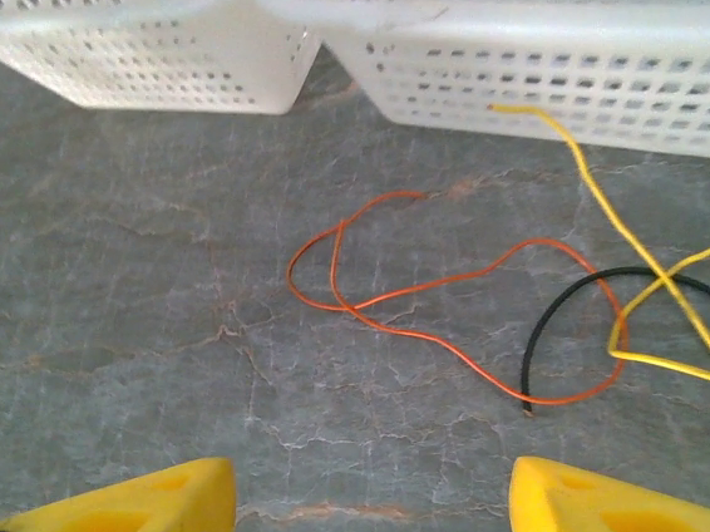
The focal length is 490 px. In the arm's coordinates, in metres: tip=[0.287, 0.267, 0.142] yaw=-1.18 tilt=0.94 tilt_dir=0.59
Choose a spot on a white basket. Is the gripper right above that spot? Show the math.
White basket: pixel (133, 54)
Where the gripper would land: (451, 511)
Gap right in the picture ~ -0.144 m
Gap up in the picture ~ 0.220 m
Picture right, in the arm's axes = (cos(yaw), sin(yaw)) = (cos(-1.18), sin(-1.18)) = (0.381, -0.925)
Picture up, in the arm's axes = (-sin(yaw), cos(yaw)) = (0.925, 0.381)
Move = gap right * picture right + gap up * picture up = -0.144 * (0.381, -0.925) + 0.220 * (0.925, 0.381) = (0.149, 0.217) m
Goal = tip + move = (0.287, 0.267) + (0.149, 0.217) = (0.436, 0.484) m
Distance to move = sqrt(0.149**2 + 0.217**2) = 0.263 m
Lined up (within 0.02 m)? 0.263 >= 0.02, so no
